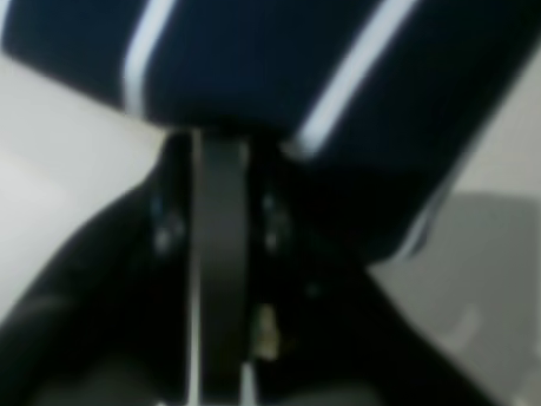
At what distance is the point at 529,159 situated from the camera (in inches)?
4.96

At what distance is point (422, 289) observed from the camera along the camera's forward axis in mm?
137

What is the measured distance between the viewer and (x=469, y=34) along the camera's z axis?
0.374 ft

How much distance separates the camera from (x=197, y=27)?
11.3cm

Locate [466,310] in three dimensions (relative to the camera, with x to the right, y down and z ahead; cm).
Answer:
(4.1, 2.3, 13.9)

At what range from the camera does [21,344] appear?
0.223 ft

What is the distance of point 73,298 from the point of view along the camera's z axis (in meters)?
0.076

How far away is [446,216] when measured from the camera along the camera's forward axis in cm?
13.1

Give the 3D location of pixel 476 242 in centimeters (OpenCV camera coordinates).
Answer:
(4.1, 0.8, 13.3)

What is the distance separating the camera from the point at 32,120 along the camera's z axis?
0.431 feet

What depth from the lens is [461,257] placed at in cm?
13.4

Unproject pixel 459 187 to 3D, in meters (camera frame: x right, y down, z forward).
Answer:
(0.036, -0.003, 0.129)
